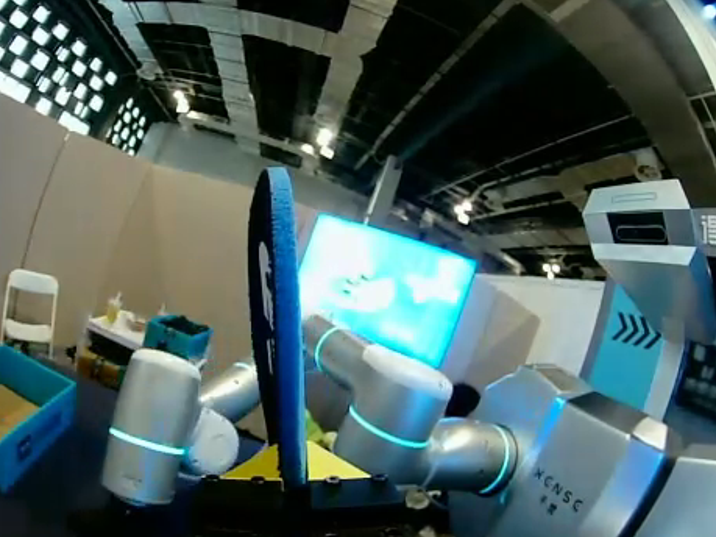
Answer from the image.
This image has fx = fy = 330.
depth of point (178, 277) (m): 2.27
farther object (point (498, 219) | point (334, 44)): point (498, 219)
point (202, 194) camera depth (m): 2.35
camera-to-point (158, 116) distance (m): 7.09
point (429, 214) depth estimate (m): 8.54
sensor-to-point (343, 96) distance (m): 5.58
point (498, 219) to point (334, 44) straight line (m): 5.70
